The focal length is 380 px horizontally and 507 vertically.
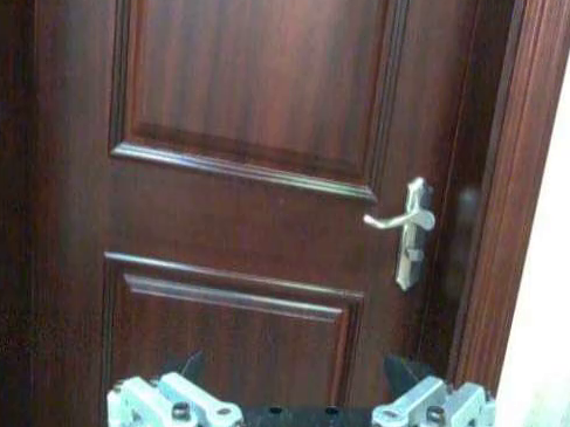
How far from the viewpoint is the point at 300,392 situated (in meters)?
0.724

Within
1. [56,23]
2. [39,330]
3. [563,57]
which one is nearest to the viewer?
[563,57]

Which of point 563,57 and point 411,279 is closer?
point 563,57

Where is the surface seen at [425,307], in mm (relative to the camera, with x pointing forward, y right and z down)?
(707, 258, 130)

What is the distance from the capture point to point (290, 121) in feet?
2.142

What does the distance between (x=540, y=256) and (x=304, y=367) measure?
16.55 inches

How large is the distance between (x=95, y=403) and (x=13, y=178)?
0.332 m

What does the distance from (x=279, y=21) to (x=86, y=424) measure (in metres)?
0.647

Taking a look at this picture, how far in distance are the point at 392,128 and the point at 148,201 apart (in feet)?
1.407

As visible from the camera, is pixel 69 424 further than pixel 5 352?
Yes

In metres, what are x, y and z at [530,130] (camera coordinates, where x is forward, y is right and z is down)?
(0.564, 0.354, -0.089)

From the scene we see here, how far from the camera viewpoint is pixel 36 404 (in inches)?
26.94

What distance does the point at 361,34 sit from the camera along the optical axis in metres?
0.643

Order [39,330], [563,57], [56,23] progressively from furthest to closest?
[39,330]
[56,23]
[563,57]

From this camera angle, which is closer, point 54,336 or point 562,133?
point 562,133

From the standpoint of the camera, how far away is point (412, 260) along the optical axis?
0.684 meters

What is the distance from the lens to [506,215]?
1.890 feet

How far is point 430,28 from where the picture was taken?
64.9 cm

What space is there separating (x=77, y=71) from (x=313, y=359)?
1.801 feet

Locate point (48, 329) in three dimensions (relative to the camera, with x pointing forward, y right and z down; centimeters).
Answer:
(66.9, -42.4, 15.6)

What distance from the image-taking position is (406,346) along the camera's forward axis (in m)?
0.721

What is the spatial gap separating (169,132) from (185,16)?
14.0 cm

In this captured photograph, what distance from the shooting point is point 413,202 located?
0.680 metres
